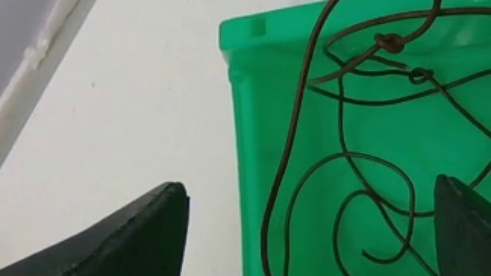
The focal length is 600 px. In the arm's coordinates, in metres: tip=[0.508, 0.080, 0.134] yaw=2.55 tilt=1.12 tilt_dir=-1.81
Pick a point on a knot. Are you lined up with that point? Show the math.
Knot: pixel (390, 41)
Where the gripper would land if lowered straight down: (470, 194)
Offset right in the image ~ 0.012 m (as if seen from straight overhead; perspective puts the point's pixel left of the landing spot)
Offset up in the image ~ 0.042 m
Image right, in the arm's axes = (cos(yaw), sin(yaw)) = (cos(2.55), sin(2.55)) = (-0.830, 0.558)
Image up, in the arm's axes = (-sin(yaw), cos(yaw)) = (-0.558, -0.830)
Move = offset right * image right + offset up * image up = 0.012 * (-0.830, 0.558) + 0.042 * (-0.558, -0.830) = (-0.033, -0.028) m
New position = tip + move = (0.508, 0.080) + (-0.033, -0.028) = (0.475, 0.052) m
Length of the move = sqrt((-0.033)**2 + (-0.028)**2) = 0.043 m
Lined up (within 0.02 m)? 0.043 >= 0.02, so no
